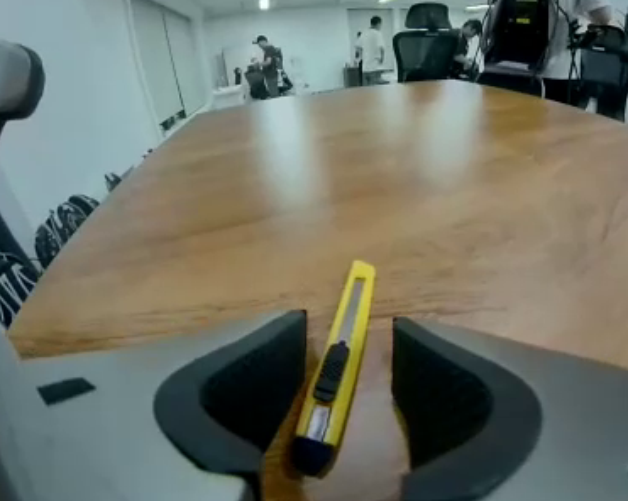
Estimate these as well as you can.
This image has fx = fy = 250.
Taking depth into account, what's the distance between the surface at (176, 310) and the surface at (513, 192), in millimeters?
Around 281 millimeters.

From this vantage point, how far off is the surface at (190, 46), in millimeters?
About 4089 millimeters from the camera.

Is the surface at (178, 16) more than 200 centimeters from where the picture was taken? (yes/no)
Yes

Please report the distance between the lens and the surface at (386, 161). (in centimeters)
Its depth is about 26.6 centimeters.

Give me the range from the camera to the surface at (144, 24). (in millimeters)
About 2421 millimeters from the camera.

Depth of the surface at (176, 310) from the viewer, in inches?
Maybe 6.4 inches.

